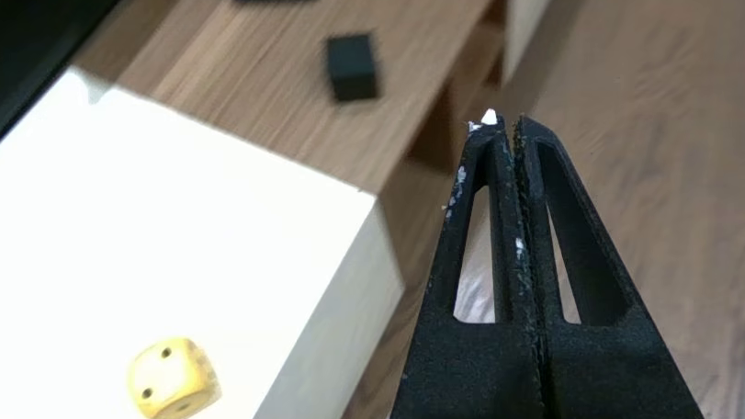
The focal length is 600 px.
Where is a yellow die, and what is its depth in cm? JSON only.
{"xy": [174, 381], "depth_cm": 43.9}
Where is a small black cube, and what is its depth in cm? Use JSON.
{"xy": [351, 68], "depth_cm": 54.3}
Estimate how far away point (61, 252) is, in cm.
53.8
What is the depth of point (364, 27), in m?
0.628
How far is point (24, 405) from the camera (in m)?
0.481
